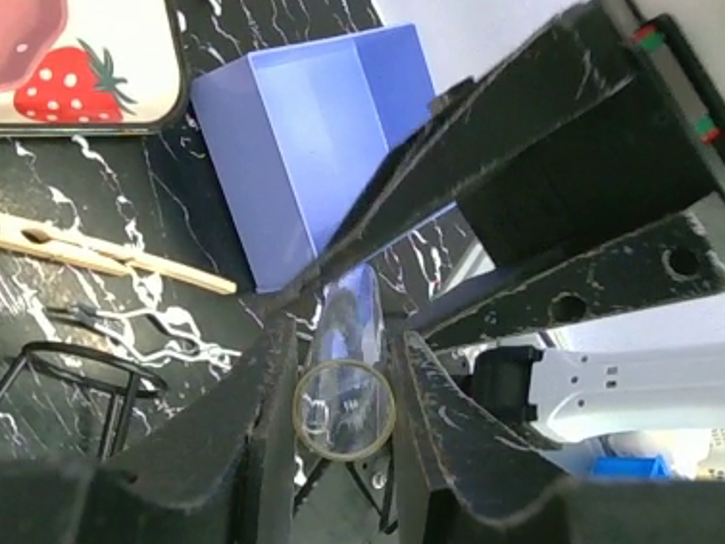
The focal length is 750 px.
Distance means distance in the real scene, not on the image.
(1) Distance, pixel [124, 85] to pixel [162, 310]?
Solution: about 15.4 cm
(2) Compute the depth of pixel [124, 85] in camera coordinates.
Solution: about 50.0 cm
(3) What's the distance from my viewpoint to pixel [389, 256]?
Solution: about 71.3 cm
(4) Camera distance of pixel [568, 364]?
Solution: about 58.7 cm
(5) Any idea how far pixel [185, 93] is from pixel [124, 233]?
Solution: about 11.0 cm
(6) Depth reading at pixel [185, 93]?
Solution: about 52.1 cm
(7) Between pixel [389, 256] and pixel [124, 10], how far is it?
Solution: about 32.6 cm
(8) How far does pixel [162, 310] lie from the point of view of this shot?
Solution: about 50.8 cm
